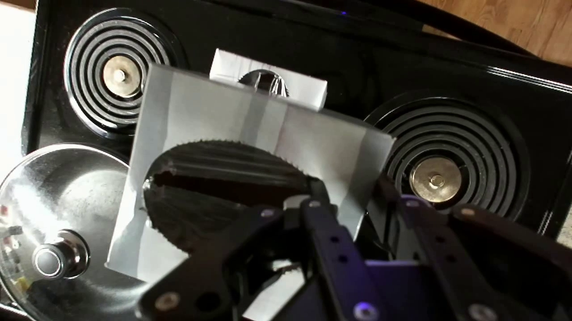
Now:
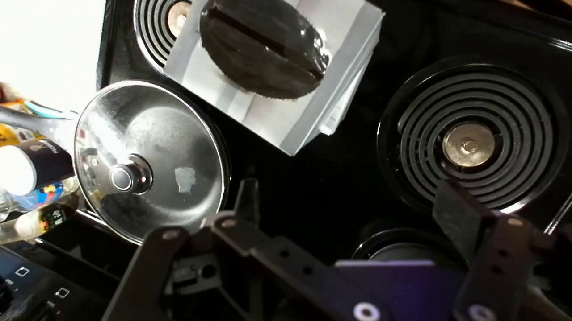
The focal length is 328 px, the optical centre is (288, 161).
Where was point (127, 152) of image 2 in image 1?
[58, 227]
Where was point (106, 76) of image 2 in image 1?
[33, 141]
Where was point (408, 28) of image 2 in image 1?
[358, 68]
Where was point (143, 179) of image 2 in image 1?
[76, 258]
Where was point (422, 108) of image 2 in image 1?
hidden
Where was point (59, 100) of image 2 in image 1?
out of view
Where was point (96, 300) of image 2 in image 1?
out of view
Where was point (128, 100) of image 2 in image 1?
[57, 167]
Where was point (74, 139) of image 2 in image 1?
out of view
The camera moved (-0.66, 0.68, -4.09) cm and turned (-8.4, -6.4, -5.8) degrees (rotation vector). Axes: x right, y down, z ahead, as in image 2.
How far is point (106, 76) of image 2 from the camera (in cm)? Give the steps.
In image 1: (33, 141)
Lens distortion: small
With the camera's turn undone = (33, 141) rotated by (8.4, 6.4, 5.8) degrees = (87, 73)
Parallax in x = 87 − 106 = -19 px
Pixels from centre = 87 − 288 = -201 px
Depth = (focal length × move right − pixels from centre × move ahead) / parallax = (328 × (-0.66) − (-201) × (-4.09)) / (-19) = (-216.48 − 822.09) / (-19) = -1038.57 / (-19) = 54.7 cm
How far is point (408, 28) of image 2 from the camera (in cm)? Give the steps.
In image 1: (358, 68)
Lens distortion: small
With the camera's turn undone = (358, 68) rotated by (8.4, 6.4, 5.8) degrees = (415, 20)
Parallax in y = 20 − 28 = -8 px, too small to triangulate
Depth ≈ 42.8 cm
